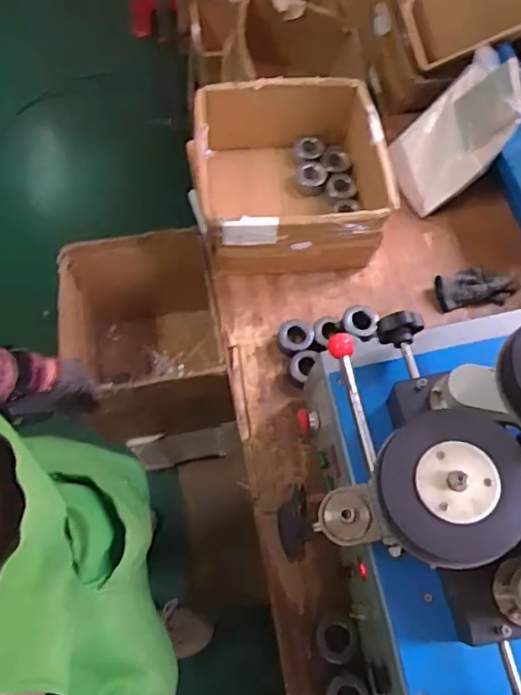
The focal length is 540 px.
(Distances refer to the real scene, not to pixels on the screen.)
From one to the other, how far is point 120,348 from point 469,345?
80.2cm

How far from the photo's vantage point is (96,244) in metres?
1.05

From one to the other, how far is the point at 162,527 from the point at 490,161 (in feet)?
3.75

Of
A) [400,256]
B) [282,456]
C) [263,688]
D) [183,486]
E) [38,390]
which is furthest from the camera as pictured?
[183,486]

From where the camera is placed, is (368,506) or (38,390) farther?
(38,390)

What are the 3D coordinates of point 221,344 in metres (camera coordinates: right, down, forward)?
(-0.071, -0.005, 0.989)

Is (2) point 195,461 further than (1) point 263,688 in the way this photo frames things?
Yes

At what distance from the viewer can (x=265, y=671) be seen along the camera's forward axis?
1.30 metres

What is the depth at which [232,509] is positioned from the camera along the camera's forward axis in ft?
4.67

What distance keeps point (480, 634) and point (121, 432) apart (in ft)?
2.70

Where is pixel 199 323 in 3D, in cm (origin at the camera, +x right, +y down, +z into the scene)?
(-14.7, -5.8, 131.6)

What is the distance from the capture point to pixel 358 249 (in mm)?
991

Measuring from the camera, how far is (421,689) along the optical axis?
60.8 cm

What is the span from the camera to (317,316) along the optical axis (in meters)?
1.02

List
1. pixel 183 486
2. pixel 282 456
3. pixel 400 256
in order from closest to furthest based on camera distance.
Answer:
1. pixel 282 456
2. pixel 400 256
3. pixel 183 486

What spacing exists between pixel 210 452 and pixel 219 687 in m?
0.57

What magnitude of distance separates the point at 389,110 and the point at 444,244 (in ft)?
1.21

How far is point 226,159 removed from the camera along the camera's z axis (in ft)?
3.76

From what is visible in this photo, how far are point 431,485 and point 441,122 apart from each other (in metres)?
0.86

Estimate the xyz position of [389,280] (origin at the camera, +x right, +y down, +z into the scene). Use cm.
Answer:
(25.0, -13.1, 106.1)

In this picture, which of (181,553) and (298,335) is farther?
(181,553)

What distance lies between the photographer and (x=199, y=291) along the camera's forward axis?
126.2 centimetres

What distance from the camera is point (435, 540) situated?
0.47 meters
